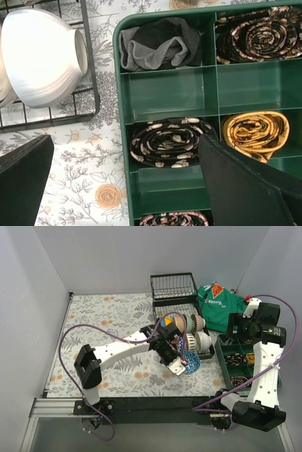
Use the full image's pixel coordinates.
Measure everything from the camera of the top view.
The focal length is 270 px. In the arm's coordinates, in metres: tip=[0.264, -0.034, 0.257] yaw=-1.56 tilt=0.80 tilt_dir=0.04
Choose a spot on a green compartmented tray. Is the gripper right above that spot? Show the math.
Green compartmented tray: pixel (121, 110)
Where the gripper would land: (132, 107)
Gap right in the picture ≈ -0.011 m
Gap up in the picture ≈ 0.002 m
Picture right, in the arm's axes = (cos(yaw), sin(yaw)) = (cos(-1.56), sin(-1.56)) = (0.011, -1.000)
Picture up, in the arm's axes = (-sin(yaw), cos(yaw)) = (1.000, 0.011)
Move = gap right × picture right + gap up × picture up = -0.011 × (0.011, -1.000) + 0.002 × (1.000, 0.011) = (0.002, 0.011) m
Target = tip + move = (0.264, -0.034) + (0.002, 0.011) = (0.266, -0.023) m
Distance to move = √(0.002² + 0.011²) = 0.011 m
Lined up (within 0.02 m)? 0.011 < 0.02, so yes
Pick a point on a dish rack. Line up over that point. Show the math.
Dish rack: pixel (11, 126)
Where the gripper would land: (132, 107)
Gap right in the picture ≈ -0.168 m
Gap up in the picture ≈ -0.026 m
Picture right, in the arm's axes = (cos(yaw), sin(yaw)) = (cos(-1.56), sin(-1.56)) = (0.011, -1.000)
Picture up, in the arm's axes = (-sin(yaw), cos(yaw)) = (1.000, 0.011)
Move = gap right × picture right + gap up × picture up = -0.168 × (0.011, -1.000) + (-0.026) × (1.000, 0.011) = (-0.028, 0.168) m
Target = tip + move = (0.264, -0.034) + (-0.028, 0.168) = (0.236, 0.134) m
Distance to move = √((-0.028)² + 0.168²) = 0.170 m
Already lined up (within 0.02 m)? 0.170 ≥ 0.02, so no
